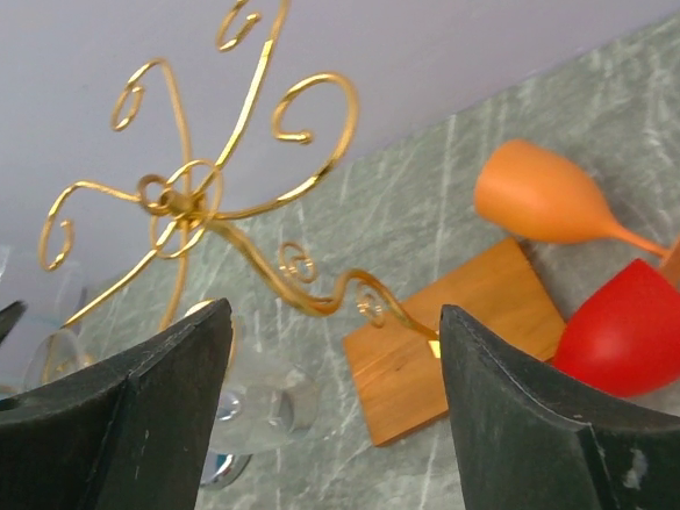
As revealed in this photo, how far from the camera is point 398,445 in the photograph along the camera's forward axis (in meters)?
0.494

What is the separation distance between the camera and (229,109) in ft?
1.955

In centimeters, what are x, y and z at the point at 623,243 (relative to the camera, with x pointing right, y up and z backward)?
(24.8, 1.0, -43.4)

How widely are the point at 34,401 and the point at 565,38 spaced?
22.47 inches

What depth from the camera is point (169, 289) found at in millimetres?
825

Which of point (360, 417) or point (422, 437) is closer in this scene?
point (422, 437)

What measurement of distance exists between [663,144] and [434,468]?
36.0 centimetres

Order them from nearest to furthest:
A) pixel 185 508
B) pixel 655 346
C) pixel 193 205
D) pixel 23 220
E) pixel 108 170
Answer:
pixel 185 508
pixel 193 205
pixel 655 346
pixel 108 170
pixel 23 220

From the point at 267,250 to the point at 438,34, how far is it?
36.2cm

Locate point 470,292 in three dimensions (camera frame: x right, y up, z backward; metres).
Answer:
(0.125, -0.036, -0.482)

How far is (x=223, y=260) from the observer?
0.764 m

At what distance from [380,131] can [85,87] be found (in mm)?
343

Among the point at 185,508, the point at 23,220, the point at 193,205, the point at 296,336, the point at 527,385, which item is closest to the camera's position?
the point at 527,385

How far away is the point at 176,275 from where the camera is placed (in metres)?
0.826

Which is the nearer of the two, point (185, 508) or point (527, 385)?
point (527, 385)

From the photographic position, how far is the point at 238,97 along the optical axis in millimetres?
579

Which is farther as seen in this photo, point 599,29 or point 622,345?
point 599,29

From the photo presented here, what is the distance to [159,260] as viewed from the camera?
0.871 m

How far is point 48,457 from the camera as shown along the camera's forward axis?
63 mm

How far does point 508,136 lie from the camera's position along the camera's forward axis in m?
0.542

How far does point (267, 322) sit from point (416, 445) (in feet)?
0.863

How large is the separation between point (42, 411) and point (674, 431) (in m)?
0.073

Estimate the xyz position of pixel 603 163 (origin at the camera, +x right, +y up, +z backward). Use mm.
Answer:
(250, 87, -469)
